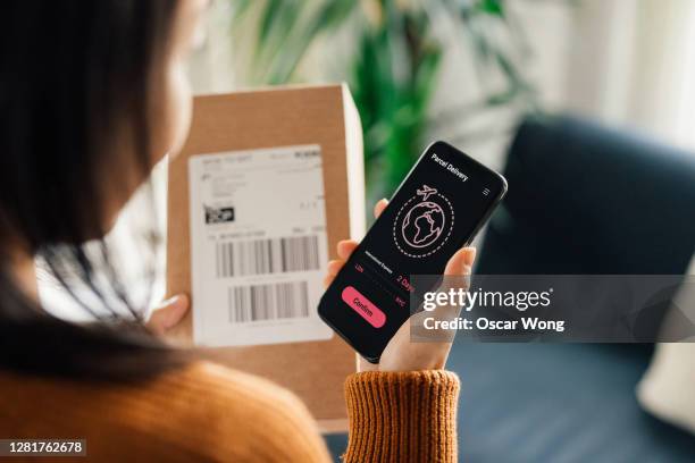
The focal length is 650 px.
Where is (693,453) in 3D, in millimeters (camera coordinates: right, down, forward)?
(516, 332, 973)

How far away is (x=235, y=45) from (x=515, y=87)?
56 cm

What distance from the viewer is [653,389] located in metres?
1.01

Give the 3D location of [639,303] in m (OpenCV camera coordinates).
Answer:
(0.45, 0.11, 1.01)

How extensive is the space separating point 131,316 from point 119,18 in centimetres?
23

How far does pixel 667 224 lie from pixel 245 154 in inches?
28.7

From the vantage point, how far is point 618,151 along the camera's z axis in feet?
3.73

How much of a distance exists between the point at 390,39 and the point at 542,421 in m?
0.72

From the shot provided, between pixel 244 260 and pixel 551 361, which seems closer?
pixel 244 260

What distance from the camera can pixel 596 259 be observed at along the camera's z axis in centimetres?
116

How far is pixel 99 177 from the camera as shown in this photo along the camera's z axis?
14.5 inches

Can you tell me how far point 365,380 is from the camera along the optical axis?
573 millimetres

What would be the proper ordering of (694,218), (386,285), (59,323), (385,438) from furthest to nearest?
(694,218) > (386,285) > (385,438) > (59,323)

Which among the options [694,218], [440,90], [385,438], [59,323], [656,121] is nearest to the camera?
[59,323]

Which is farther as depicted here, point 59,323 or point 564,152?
point 564,152

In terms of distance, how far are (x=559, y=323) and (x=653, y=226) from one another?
25 centimetres

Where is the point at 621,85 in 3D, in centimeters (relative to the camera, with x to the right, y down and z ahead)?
(60, -32, 144)

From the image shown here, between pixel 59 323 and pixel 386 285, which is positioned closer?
pixel 59 323

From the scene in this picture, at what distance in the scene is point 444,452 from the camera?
543 millimetres

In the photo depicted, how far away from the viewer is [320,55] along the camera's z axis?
1.48m

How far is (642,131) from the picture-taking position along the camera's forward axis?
1.17 m

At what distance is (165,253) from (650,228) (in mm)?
796

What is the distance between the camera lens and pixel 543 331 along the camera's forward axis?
102 centimetres
